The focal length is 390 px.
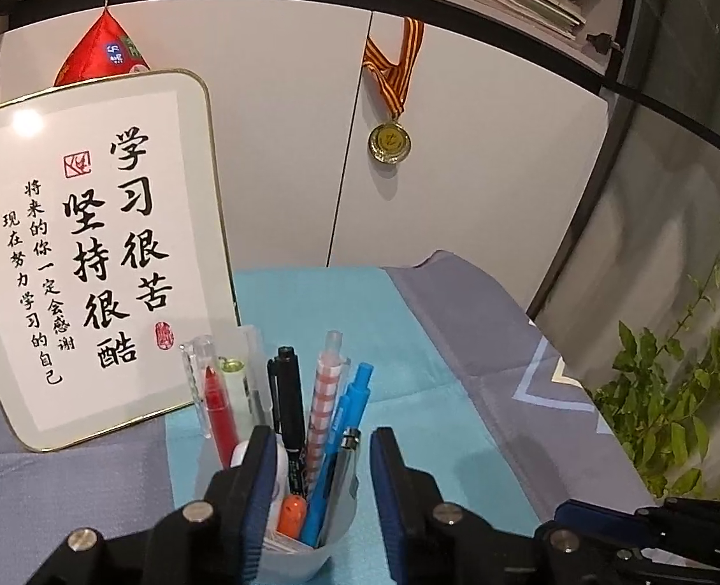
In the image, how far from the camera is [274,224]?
23.69 inches

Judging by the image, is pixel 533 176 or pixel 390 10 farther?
pixel 533 176

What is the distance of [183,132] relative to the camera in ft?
0.752

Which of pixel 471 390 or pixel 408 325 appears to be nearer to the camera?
pixel 471 390

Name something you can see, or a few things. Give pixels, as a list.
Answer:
- translucent pale-blue plastic pen cup (307, 551)

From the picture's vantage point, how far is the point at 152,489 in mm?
206

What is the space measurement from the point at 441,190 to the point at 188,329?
0.515 m

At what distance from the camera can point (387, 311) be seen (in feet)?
1.335

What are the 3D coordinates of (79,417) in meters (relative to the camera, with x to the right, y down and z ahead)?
(-0.195, 0.082, 0.211)

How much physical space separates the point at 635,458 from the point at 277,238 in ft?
2.356

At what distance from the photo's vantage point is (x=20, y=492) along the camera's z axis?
0.539ft

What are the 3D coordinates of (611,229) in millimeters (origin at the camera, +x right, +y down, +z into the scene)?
(586, -164, 767)

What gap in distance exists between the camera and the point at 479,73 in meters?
0.532

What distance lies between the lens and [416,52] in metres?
0.487

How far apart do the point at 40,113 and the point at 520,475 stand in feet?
1.435

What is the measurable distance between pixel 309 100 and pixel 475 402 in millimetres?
438

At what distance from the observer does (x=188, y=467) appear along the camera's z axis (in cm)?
22.6

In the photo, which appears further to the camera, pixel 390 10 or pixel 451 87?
pixel 451 87
